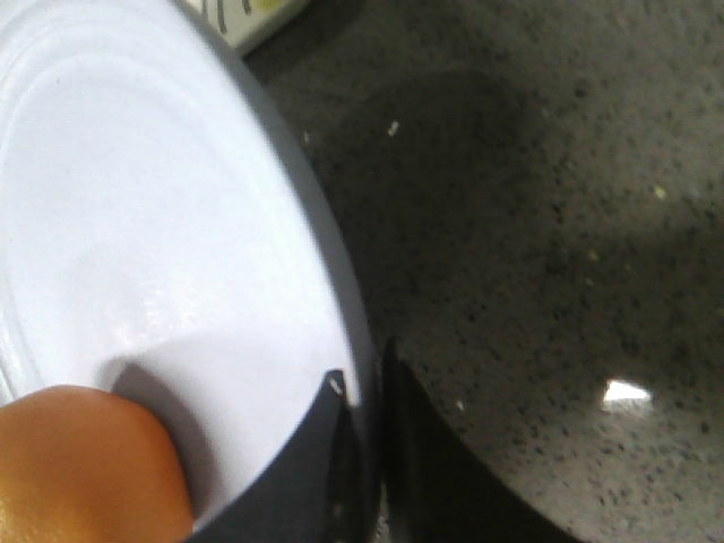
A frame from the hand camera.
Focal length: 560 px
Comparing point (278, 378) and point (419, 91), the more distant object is point (419, 91).
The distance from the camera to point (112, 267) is 174mm.
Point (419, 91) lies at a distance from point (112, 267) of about 112mm.
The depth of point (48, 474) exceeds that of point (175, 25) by 24mm.
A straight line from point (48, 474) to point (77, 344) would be 64mm long.
